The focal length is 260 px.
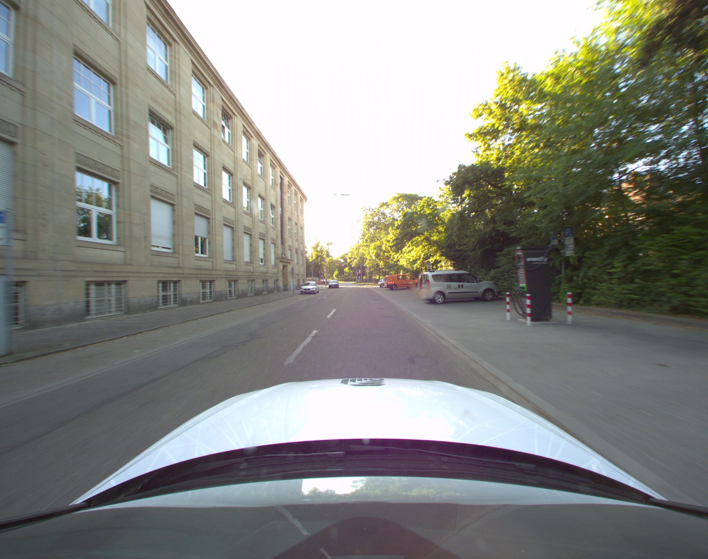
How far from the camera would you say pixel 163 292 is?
13626mm

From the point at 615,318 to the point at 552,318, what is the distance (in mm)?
1583

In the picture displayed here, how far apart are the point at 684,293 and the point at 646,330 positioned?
283 centimetres

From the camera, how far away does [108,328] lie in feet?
28.2

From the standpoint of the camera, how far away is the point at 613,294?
930cm

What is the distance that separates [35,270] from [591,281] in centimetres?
1941

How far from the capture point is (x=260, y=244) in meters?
27.1

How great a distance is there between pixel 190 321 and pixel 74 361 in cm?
522

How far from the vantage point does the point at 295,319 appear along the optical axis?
34.6 ft

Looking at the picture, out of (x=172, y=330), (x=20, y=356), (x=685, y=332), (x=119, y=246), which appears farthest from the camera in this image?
(x=119, y=246)

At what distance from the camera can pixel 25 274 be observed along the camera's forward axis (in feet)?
26.2

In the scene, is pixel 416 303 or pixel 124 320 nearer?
pixel 124 320

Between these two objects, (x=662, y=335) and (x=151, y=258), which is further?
(x=151, y=258)

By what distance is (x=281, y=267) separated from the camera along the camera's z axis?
104 feet

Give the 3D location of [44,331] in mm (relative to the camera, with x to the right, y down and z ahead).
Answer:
(-9532, 1607, 8022)

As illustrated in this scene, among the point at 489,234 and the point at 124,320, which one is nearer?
the point at 124,320

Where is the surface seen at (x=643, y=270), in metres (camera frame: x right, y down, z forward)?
(9.05, -0.23, 8.44)

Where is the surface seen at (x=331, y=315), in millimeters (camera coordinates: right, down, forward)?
(-1146, 1564, 11108)

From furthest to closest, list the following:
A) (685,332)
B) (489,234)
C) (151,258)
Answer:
(489,234) → (151,258) → (685,332)

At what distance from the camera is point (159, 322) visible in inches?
390

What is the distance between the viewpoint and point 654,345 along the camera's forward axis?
16.9 feet

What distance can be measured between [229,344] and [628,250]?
12.5m

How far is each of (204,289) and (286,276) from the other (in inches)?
658
